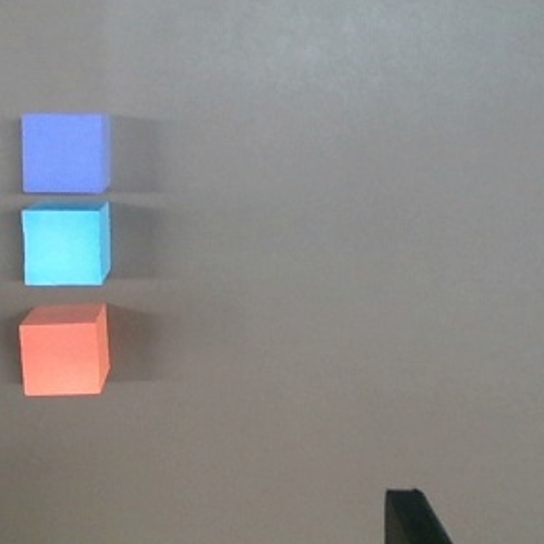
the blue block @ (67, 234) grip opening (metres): 0.067
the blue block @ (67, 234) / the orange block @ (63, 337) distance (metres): 0.082
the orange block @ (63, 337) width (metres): 0.068
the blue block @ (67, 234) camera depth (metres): 0.589
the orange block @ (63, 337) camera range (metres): 0.591
